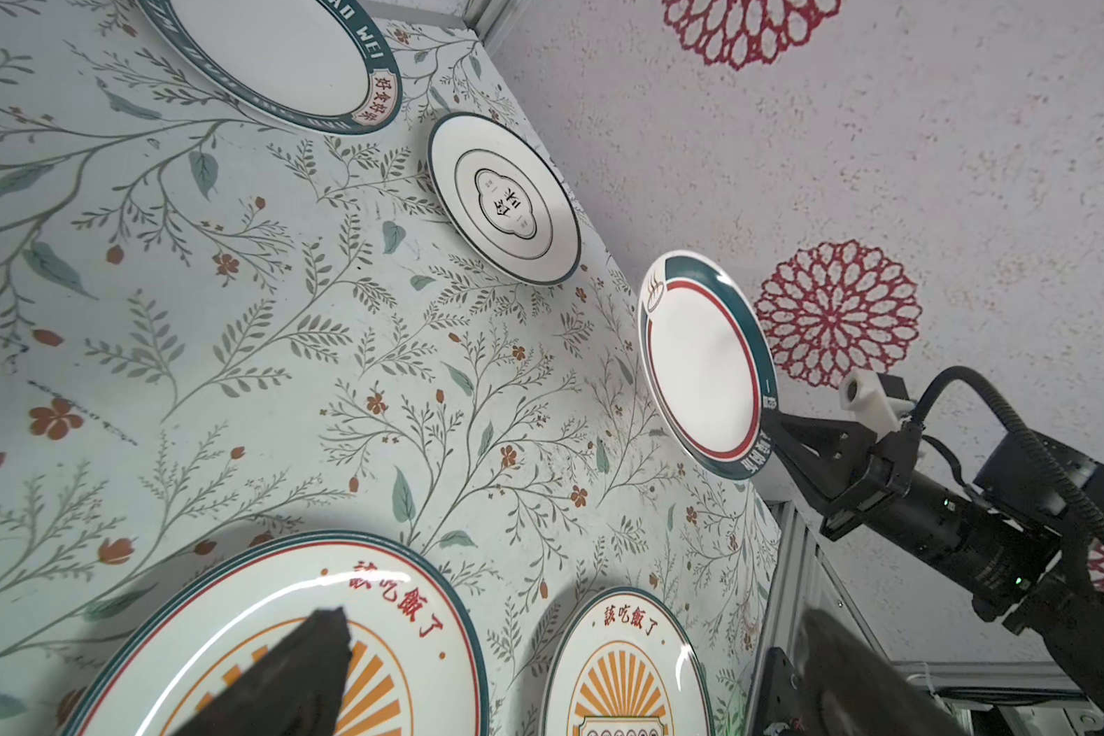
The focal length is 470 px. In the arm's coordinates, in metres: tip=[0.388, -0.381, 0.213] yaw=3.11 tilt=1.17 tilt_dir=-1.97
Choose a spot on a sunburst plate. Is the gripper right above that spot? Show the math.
Sunburst plate: at (620, 700)
Going straight down, the gripper lands at: (284, 667)
Gap right in the image ~ 0.232 m
Gap up in the image ~ -0.017 m
Image right, in the arm's axes = (cos(yaw), sin(yaw)) = (cos(3.11), sin(3.11)) = (-1.000, 0.032)
Image up, in the arm's axes = (-sin(yaw), cos(yaw)) = (-0.032, -1.000)
Move = gap right * image right + gap up * image up = 0.232 * (-1.000, 0.032) + (-0.017) * (-0.032, -1.000) = (-0.231, 0.024) m
Goal = tip + move = (0.388, -0.381) + (-0.231, 0.024) = (0.157, -0.357) m
Length of the move = sqrt((-0.231)**2 + 0.024**2) = 0.232 m
Lined up (within 0.02 m)? 0.232 >= 0.02, so no
